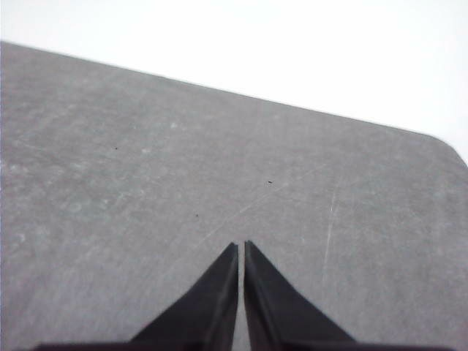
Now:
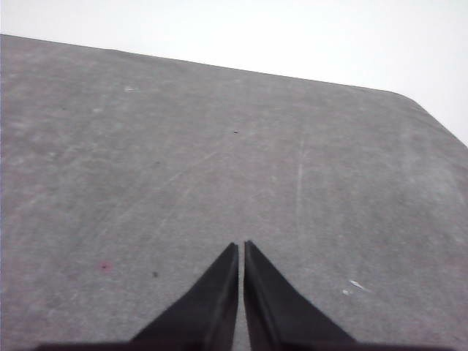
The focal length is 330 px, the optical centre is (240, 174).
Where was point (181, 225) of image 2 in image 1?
hidden
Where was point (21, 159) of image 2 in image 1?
[79, 206]
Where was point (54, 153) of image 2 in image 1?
[107, 201]
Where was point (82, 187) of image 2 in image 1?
[130, 241]
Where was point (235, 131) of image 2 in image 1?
[270, 181]
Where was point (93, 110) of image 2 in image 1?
[142, 151]
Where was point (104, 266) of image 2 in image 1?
hidden
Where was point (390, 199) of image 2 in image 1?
[414, 274]
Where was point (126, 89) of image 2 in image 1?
[172, 126]
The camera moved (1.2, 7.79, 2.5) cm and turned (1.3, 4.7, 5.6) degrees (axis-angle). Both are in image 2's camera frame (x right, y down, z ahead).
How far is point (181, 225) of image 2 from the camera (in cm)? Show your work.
Same point in image 1: hidden, so can't triangulate
Depth ≈ 29.1 cm
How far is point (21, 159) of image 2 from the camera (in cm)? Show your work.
Same point in image 1: (79, 206)
Lens distortion: small
With the camera's turn undone = (79, 206) rotated by (-1.3, -4.7, -5.6) degrees = (48, 233)
Disparity in y = 233 − 159 = 74 px
Pixels from centre = 233 − 174 = 59 px
Depth = (focal length × move down − pixels from centre × move ahead) / disparity = (330 × 7.79 − 59 × 2.5) / 74 = (2570.7 − 147.5) / 74 = 2423.2 / 74 = 32.7 cm
